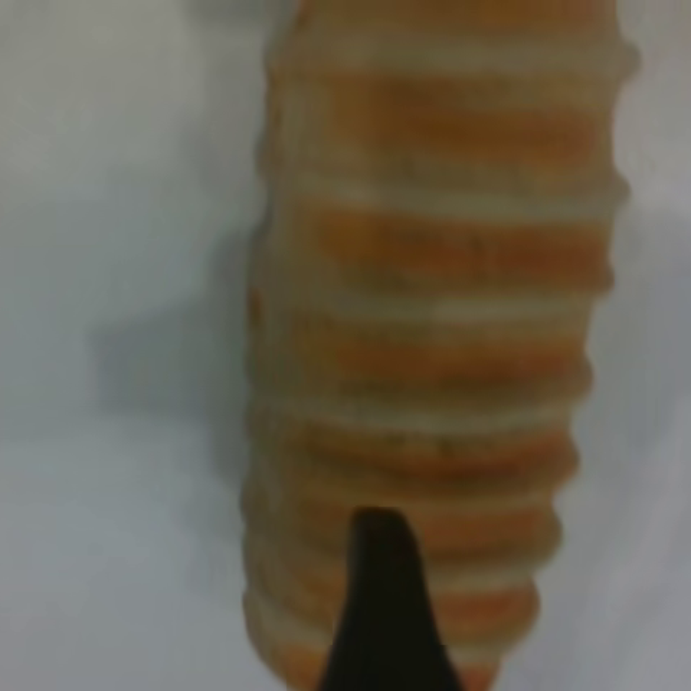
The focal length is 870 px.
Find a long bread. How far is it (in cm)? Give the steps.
Position in the image: (435, 331)
Endpoints: (246, 329), (588, 355)
Apparent size = √((588 − 246)² + (355 − 329)²) = 343 px
Physical size ≈ 6.2 cm
Depth = focal length × physical size / apparent size = 870 × 6.2 / 343 = 15.7 cm
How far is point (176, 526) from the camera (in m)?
0.20
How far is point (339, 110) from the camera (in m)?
0.14
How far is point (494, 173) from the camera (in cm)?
14.4
